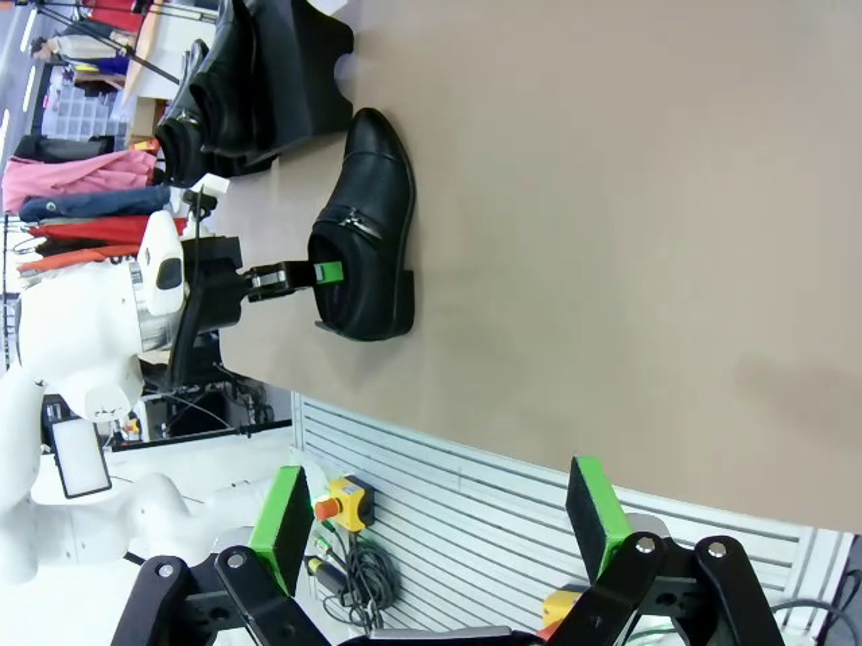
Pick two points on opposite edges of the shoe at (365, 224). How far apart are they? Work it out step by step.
Actual size ~ 10.3 cm
Opposite edges: (314, 224), (410, 224)
Size in the image = 410 - 314 = 96 px
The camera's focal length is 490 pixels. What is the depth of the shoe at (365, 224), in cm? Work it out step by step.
Depth = focal length * actual size / size in the image = 490 * 10.3 / 96 = 52.6 cm
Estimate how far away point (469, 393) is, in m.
0.489
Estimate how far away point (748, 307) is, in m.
0.289
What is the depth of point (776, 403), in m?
0.276
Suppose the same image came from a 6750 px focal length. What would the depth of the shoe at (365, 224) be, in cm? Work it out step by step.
Depth = focal length * actual size / size in the image = 6750 * 10.3 / 96 = 724.2 cm
